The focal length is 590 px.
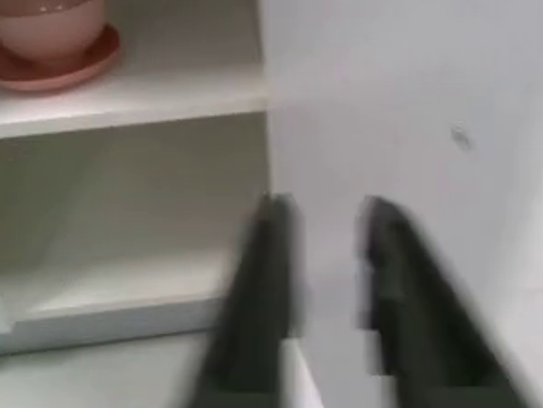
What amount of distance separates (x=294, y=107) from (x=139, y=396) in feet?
1.618

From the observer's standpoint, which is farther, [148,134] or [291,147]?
[148,134]

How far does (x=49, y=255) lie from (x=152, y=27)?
13.93 inches

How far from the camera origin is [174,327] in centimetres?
86.9

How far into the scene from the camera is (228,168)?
3.063 ft

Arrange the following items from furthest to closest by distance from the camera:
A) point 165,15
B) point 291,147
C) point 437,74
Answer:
point 165,15, point 291,147, point 437,74

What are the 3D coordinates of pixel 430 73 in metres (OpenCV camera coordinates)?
(0.078, -0.064, 0.291)

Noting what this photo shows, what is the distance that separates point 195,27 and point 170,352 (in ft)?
1.480

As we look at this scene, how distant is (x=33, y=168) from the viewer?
0.967 m

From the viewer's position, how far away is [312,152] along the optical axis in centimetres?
50.3

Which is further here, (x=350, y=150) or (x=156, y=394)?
(x=156, y=394)

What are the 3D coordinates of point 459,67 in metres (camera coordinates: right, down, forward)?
(0.084, -0.061, 0.264)

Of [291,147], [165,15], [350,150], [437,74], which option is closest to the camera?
[437,74]

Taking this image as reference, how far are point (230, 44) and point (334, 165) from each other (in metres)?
0.301

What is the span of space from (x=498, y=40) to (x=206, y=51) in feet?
1.634

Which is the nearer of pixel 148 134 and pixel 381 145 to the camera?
pixel 381 145

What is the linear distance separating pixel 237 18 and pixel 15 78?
267 mm

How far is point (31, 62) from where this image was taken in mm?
672

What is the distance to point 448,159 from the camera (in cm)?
28.6

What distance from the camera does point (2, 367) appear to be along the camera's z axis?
85.7cm

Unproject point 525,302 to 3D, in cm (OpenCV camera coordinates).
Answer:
(39.0, 15.1, 88.4)

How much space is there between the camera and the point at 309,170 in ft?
1.724

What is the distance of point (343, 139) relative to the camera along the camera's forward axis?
1.407 feet
